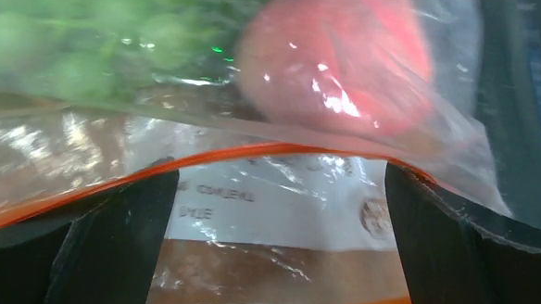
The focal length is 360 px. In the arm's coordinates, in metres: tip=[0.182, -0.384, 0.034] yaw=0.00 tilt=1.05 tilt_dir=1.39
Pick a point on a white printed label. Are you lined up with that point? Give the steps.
White printed label: at (275, 210)
Where the gripper would land if it went straight down: (268, 176)
Offset right in the picture ≈ 0.004 m
Offset up in the picture ≈ -0.015 m
Picture right, in the arm's axes = (cos(yaw), sin(yaw)) = (cos(0.00), sin(0.00)) = (1.000, 0.000)
Picture up, in the arm's axes = (-sin(yaw), cos(yaw)) = (0.000, 1.000)
Move = offset right × picture right + offset up × picture up = 0.004 × (1.000, 0.000) + (-0.015) × (0.000, 1.000) = (0.004, -0.015) m
New position = tip + move = (0.182, -0.384) + (0.004, -0.015) = (0.186, -0.399) m
Length of the move = √(0.004² + (-0.015)²) = 0.016 m
Lined up (within 0.02 m)? 0.016 < 0.02, so yes
